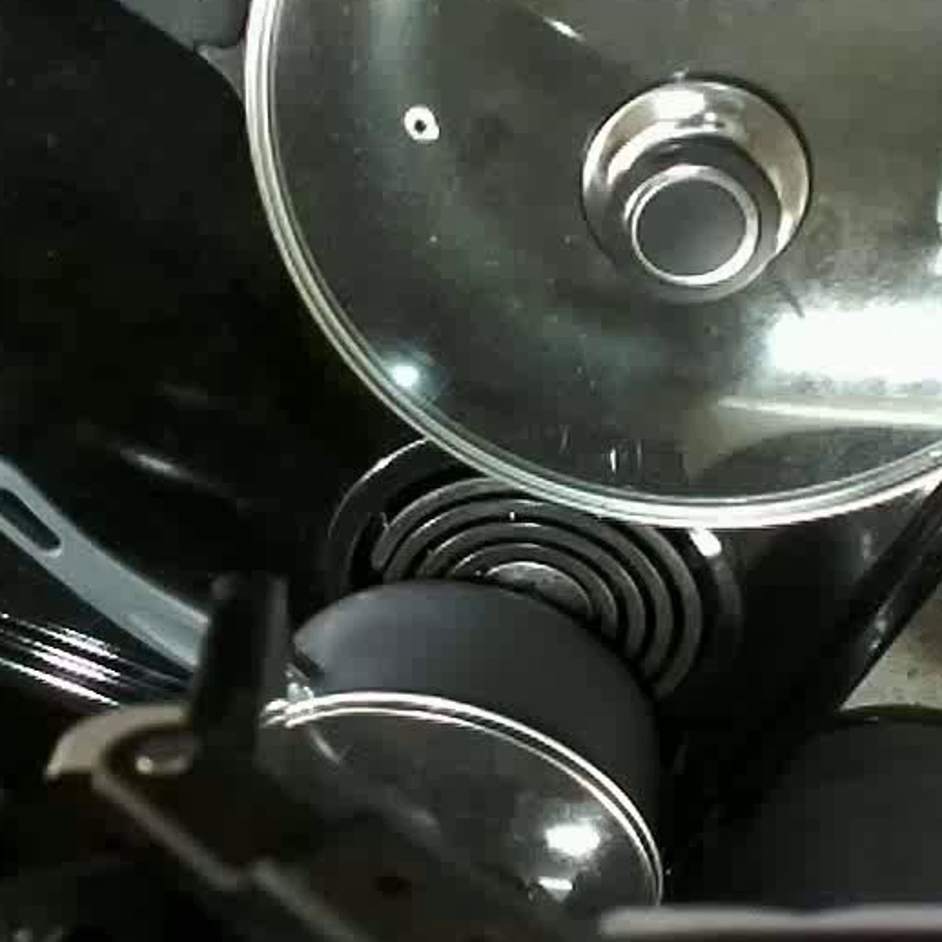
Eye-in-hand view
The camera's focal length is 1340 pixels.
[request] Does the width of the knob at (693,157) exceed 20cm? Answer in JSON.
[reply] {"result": false}
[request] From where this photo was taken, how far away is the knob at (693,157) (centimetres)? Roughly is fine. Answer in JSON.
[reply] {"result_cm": 43}
